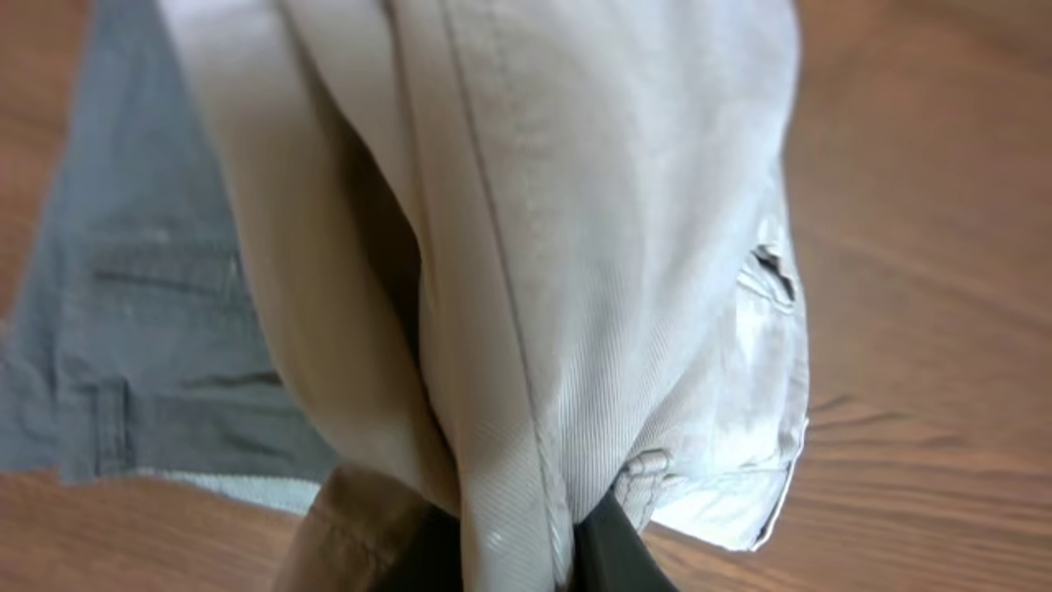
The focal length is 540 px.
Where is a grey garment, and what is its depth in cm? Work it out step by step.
Position in the image: (140, 385)
Opposite edges: (168, 41), (168, 472)
Apparent span = 472 - 41 = 431 px
True span: about 24.8 cm
Depth = focal length * true span / apparent span = 540 * 24.8 / 431 = 31.1 cm
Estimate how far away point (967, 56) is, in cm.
34.1
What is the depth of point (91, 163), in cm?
30.3
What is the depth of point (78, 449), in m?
0.30
